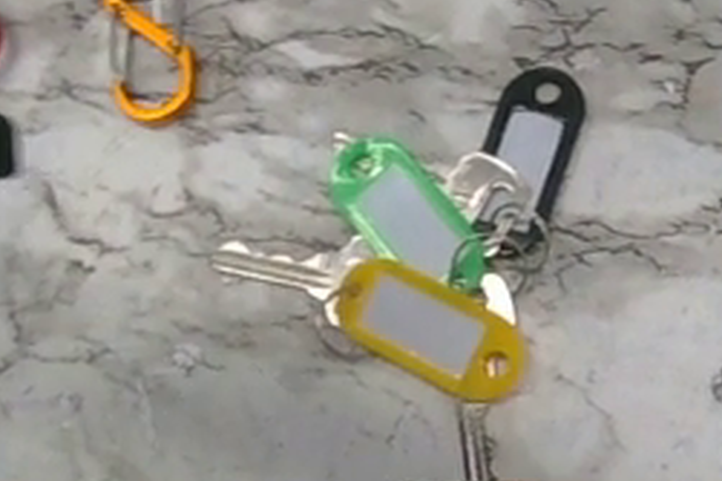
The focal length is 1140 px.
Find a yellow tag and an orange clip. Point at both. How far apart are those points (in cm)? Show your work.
Yellow tag: at (395, 312), depth ~ 27.3 cm
Orange clip: at (148, 24), depth ~ 29.4 cm
Gap in the image plane ~ 10.1 cm
Depth gap = 29.4 - 27.3 = 2.1 cm
Straight-line distance = sqrt(gap in the image plane**2 + depth gap**2) = sqrt(10.1**2 + 2.1**2) = 10.3 cm
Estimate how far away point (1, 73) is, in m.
0.304
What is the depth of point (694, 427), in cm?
26.4
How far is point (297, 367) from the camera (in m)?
0.280
